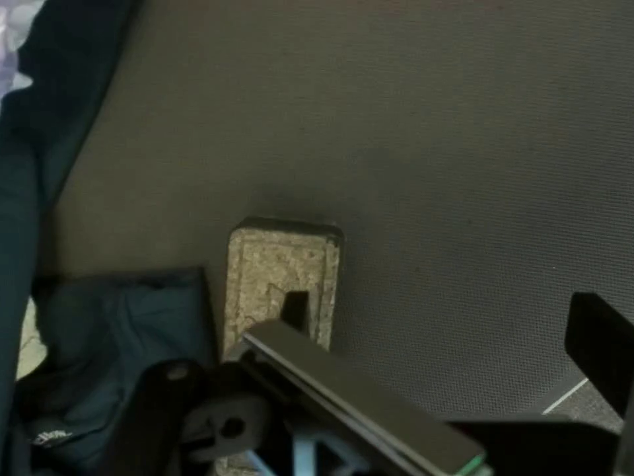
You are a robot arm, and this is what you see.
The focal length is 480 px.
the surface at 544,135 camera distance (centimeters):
21.9
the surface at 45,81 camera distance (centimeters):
22.3
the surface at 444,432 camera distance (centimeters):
7.6
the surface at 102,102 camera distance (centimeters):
23.9
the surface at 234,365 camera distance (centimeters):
11.6
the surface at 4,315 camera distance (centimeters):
22.0
